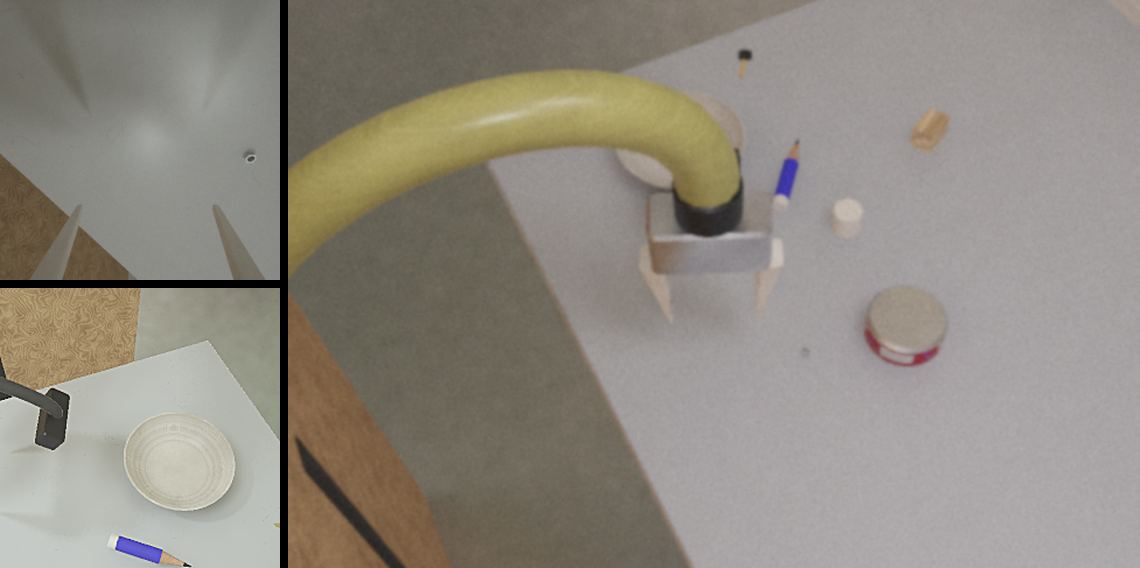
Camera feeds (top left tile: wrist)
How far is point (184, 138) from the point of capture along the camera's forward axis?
0.179m

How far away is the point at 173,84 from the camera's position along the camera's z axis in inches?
6.05

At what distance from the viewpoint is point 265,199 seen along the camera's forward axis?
220 millimetres

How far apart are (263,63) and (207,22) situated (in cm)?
5.1

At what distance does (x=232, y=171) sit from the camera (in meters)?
0.199

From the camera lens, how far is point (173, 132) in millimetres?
177

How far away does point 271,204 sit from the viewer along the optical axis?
0.736 ft

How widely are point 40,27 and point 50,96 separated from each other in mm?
47

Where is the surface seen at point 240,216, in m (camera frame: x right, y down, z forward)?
(0.119, 0.090, 0.237)

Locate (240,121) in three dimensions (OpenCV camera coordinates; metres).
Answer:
(0.085, -0.015, 0.169)

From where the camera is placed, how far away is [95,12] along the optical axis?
131 mm

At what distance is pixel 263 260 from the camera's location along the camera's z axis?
0.291 m

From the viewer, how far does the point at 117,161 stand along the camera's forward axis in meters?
0.196

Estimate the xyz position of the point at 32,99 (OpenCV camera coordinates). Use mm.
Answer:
(-82, -32, 165)
